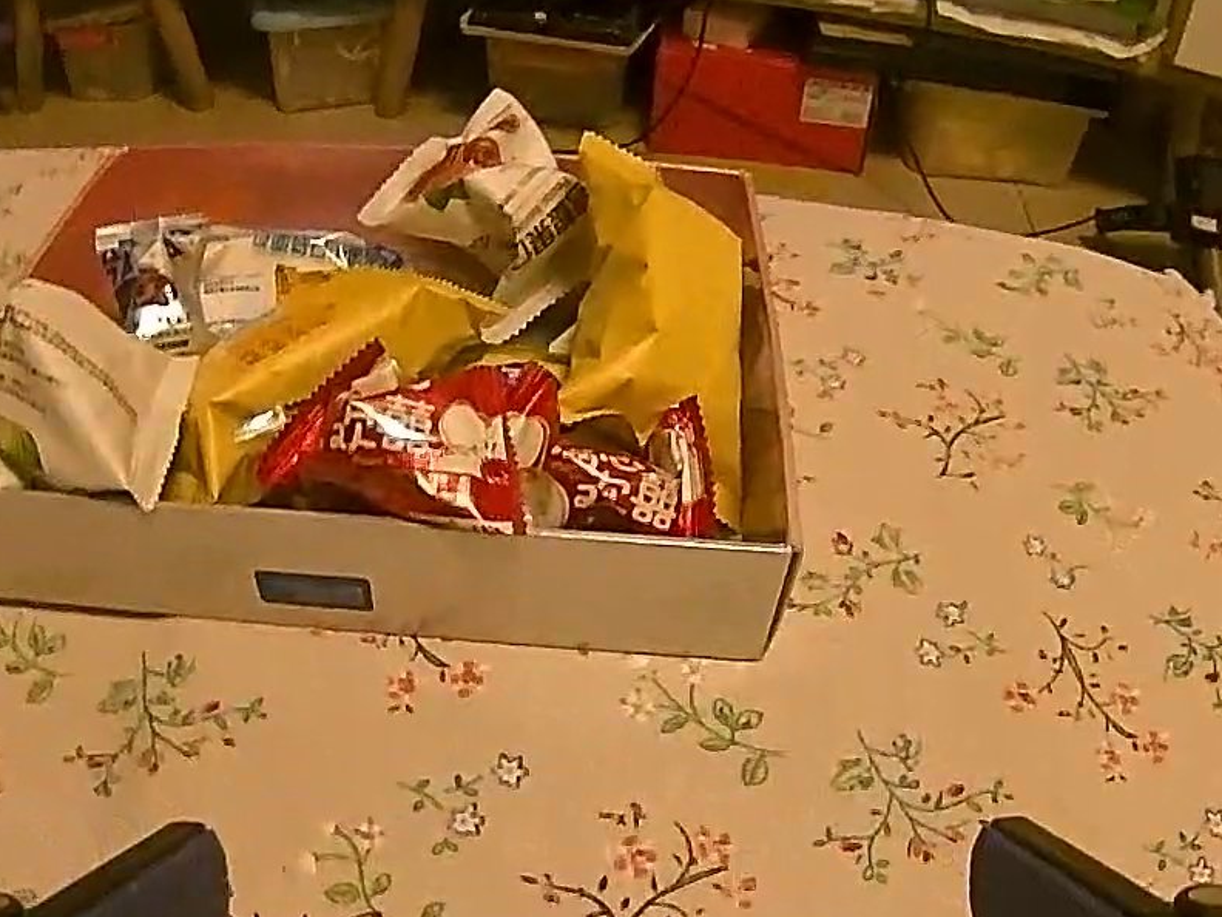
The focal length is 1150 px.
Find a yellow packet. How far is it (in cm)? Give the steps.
Position in the image: (662, 311)
Edges: (574, 331), (739, 331)
Apparent size = 739 − 574 = 165 px
Physical size ≈ 5.0 cm
Depth = focal length × physical size ÷ apparent size = 1150 × 5.0 ÷ 165 = 34.8 cm
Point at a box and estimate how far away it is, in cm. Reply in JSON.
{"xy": [756, 102], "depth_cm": 110.1}
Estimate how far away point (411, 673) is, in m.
0.312
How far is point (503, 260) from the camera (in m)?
0.394
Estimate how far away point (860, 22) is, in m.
1.024
